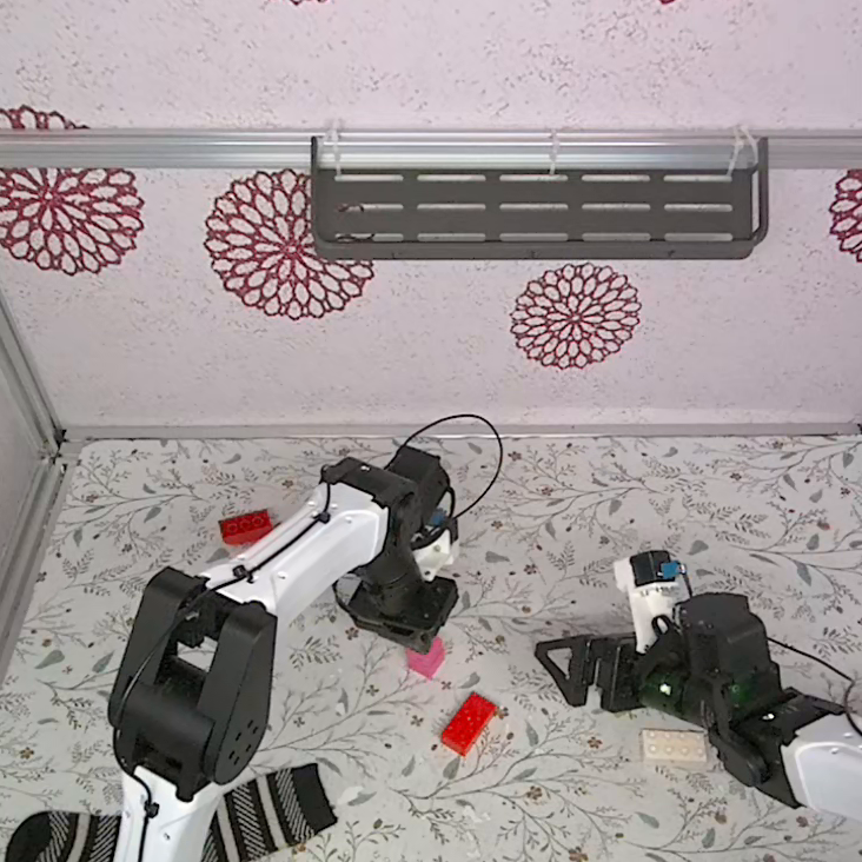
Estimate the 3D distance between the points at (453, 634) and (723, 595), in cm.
38.0
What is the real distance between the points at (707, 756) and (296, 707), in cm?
44.4
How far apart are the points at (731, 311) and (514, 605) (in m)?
0.48
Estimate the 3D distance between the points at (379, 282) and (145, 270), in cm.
28.8
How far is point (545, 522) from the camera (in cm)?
114.4
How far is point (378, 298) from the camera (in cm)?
112.4
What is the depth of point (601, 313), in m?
1.15
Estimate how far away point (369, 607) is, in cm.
85.2
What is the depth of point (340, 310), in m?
1.13
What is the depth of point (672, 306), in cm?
114.1
